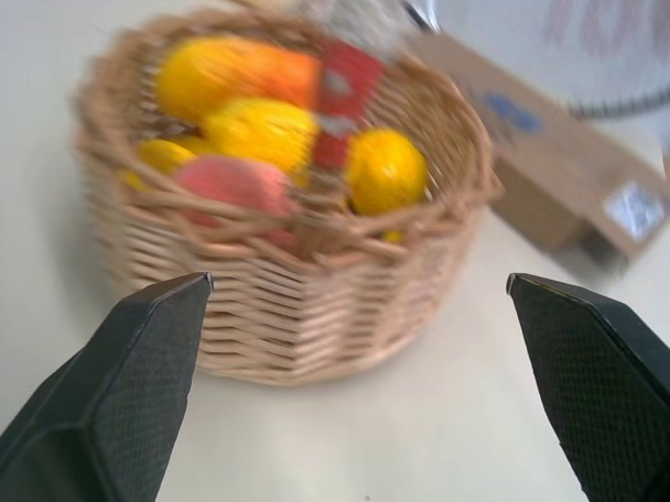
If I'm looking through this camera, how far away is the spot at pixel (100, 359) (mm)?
61 mm.

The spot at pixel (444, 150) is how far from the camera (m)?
0.242 m.

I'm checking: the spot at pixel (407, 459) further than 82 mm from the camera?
Yes.

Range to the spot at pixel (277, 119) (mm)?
212 mm.

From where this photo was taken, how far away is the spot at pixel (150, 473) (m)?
0.068 m.

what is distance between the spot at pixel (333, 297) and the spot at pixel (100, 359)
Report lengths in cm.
10.3 cm.

